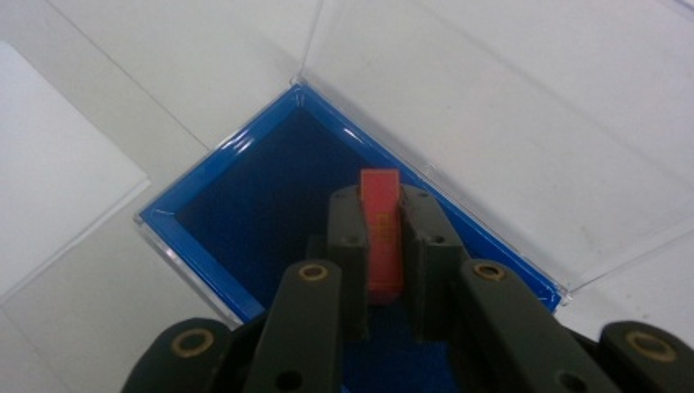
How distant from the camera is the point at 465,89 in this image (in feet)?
0.58

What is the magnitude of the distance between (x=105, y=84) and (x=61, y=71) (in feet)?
0.07

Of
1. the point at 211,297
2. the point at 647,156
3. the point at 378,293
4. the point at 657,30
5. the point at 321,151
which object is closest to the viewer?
the point at 378,293

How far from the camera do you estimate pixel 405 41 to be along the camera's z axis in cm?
18.7

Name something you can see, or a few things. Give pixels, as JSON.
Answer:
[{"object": "clear lid", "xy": [491, 105]}]

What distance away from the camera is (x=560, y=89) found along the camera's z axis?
0.18 metres

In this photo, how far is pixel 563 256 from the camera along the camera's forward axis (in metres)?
0.15

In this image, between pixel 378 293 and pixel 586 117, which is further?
pixel 586 117

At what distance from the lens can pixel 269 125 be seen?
0.14 metres

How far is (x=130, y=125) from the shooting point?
15.6 centimetres

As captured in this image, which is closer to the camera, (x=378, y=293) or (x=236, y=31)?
(x=378, y=293)

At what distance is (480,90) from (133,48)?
0.17 metres

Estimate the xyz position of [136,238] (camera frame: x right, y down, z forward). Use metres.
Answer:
(-0.082, 0.017, 0.138)

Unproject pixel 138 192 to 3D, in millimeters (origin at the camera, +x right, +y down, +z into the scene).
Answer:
(-85, -1, 145)

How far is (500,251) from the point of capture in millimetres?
130

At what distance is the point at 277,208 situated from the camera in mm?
131

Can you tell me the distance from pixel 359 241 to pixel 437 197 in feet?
0.22

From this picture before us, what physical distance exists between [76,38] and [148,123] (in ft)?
0.20
